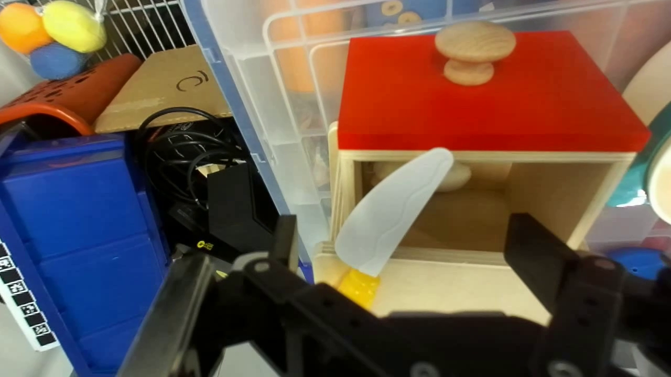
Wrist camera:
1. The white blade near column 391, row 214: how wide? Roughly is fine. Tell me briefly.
0.02 m
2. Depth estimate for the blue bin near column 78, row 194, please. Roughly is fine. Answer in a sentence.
The blue bin near column 78, row 194 sits about 0.41 m away.
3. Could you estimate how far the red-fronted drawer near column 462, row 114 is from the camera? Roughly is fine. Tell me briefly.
About 0.16 m from the camera.
